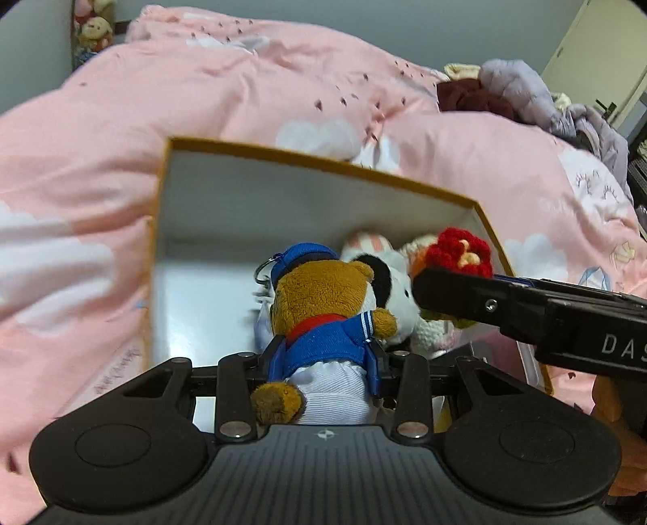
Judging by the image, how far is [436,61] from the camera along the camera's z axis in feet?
5.286

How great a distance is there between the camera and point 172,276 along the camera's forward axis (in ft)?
0.772

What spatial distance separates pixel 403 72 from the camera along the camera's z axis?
2.131ft

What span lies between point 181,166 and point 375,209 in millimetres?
170

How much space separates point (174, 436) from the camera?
0.052m

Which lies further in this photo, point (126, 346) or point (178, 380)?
point (126, 346)

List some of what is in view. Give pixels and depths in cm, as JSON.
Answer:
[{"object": "pink duvet", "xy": [101, 141], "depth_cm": 17.0}, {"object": "sailor bear", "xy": [324, 319], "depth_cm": 13.8}, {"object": "box", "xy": [324, 202], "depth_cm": 25.3}]

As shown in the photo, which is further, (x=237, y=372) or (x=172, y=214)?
(x=172, y=214)

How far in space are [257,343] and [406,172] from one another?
292 mm

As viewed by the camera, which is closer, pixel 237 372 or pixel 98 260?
pixel 237 372

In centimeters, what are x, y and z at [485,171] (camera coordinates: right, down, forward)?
(20.0, -12.4, 32.6)

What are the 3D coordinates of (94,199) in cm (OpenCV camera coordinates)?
(-16.7, -5.0, 16.3)

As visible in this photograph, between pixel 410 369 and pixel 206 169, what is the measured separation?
0.181 metres

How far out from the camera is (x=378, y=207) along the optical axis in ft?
0.877

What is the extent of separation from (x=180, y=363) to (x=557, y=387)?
371 millimetres

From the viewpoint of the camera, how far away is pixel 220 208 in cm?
23.2

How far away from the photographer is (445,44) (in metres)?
1.488

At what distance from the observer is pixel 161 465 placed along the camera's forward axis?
0.142 feet
